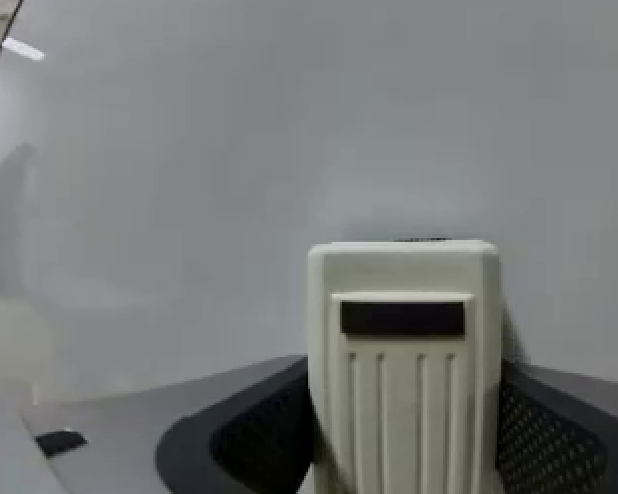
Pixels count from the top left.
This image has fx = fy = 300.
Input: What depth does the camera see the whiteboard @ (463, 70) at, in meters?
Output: Approx. 0.091 meters
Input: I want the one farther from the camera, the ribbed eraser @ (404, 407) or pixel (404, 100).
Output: Pixel (404, 100)
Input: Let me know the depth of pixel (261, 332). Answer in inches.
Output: Approx. 5.1 inches
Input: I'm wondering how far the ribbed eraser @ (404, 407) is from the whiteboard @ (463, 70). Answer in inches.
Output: Approx. 4.7 inches
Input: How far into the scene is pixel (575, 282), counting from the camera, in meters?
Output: Approx. 0.081 meters
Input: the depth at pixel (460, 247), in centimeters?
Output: Approx. 7.4 centimeters
